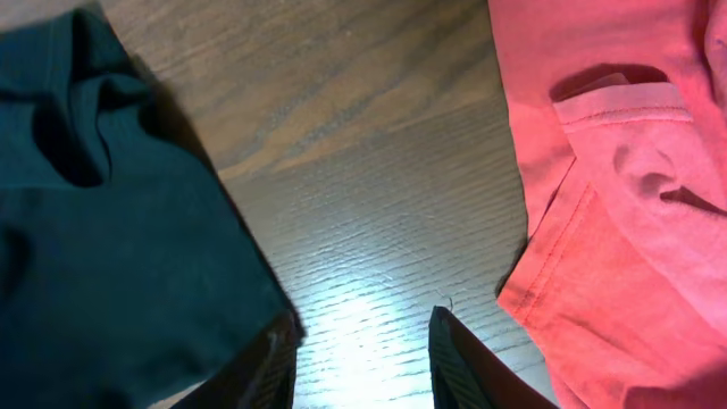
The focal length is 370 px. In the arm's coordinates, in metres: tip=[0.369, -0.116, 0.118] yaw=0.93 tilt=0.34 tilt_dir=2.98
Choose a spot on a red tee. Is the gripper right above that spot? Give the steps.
Red tee: at (615, 170)
Spot straight below the gripper: (396, 235)
Gap right in the picture: about 0.108 m
Gap up in the picture: about 0.041 m
Picture right, in the arm's axes = (cos(yaw), sin(yaw)) = (cos(0.93), sin(0.93)) = (0.598, 0.802)
Picture up, in the arm's axes = (-sin(yaw), cos(yaw)) = (-0.802, 0.598)
Move = gap right * picture right + gap up * picture up = 0.108 * (0.598, 0.802) + 0.041 * (-0.802, 0.598) = (0.032, 0.111) m
New position = tip + move = (0.369, -0.116) + (0.032, 0.111) = (0.401, -0.005) m
Distance to move = sqrt(0.032^2 + 0.111^2) = 0.116 m
Lined up (within 0.02 m)? 0.116 >= 0.02, so no
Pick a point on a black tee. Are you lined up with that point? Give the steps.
Black tee: at (102, 227)
Spot straight below the gripper: (396, 235)
Gap right in the picture: about -0.206 m
Gap up in the picture: about -0.004 m
Picture right, in the arm's axes = (cos(yaw), sin(yaw)) = (cos(0.93), sin(0.93)) = (0.598, 0.802)
Picture up, in the arm's axes = (-sin(yaw), cos(yaw)) = (-0.802, 0.598)
Move = gap right * picture right + gap up * picture up = -0.206 * (0.598, 0.802) + (-0.004) * (-0.802, 0.598) = (-0.120, -0.168) m
New position = tip + move = (0.369, -0.116) + (-0.120, -0.168) = (0.249, -0.284) m
Distance to move = sqrt((-0.120)^2 + (-0.168)^2) = 0.206 m
Lined up (within 0.02 m)? 0.206 >= 0.02, so no
